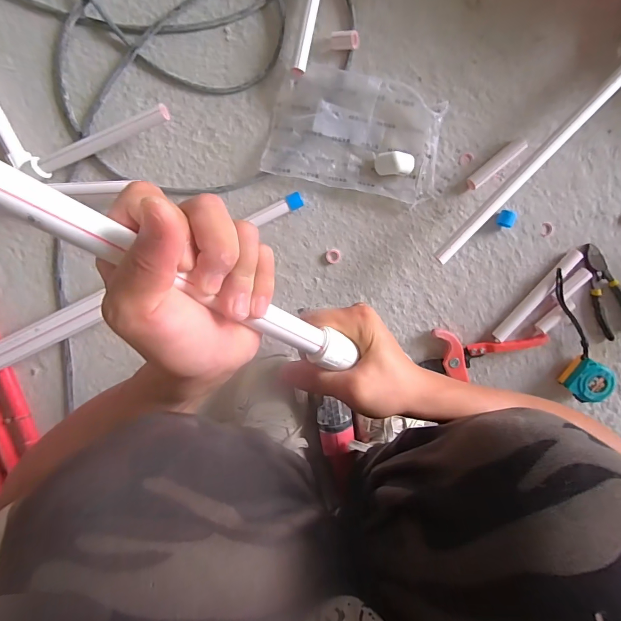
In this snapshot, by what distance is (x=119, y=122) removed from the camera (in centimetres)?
54.1

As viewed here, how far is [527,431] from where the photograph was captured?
0.182 meters

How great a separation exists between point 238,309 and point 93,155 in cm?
47.6

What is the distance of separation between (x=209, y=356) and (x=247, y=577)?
0.111m

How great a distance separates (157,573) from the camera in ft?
0.461

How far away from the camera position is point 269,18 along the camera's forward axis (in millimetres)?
502

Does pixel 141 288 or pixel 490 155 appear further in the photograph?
pixel 490 155

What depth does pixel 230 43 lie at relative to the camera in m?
0.516

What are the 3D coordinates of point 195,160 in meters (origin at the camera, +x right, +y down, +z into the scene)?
(-0.165, -0.220, 0.547)

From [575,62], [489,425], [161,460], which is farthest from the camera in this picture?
[575,62]

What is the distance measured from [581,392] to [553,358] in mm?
64

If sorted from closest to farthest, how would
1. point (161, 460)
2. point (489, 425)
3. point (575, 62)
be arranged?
point (161, 460) < point (489, 425) < point (575, 62)

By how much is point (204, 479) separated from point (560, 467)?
164 millimetres

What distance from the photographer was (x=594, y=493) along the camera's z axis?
149 millimetres

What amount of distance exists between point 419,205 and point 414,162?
6.1 centimetres

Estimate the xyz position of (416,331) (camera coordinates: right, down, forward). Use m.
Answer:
(0.174, 0.033, 0.577)

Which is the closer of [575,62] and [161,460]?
[161,460]

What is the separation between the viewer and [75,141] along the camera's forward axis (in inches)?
21.34

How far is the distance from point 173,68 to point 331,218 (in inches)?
11.73

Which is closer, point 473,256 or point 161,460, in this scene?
point 161,460

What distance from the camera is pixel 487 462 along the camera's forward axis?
181 millimetres

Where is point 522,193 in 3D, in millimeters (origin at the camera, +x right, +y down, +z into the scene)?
(321, -177, 526)

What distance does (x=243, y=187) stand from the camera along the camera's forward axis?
0.547 meters
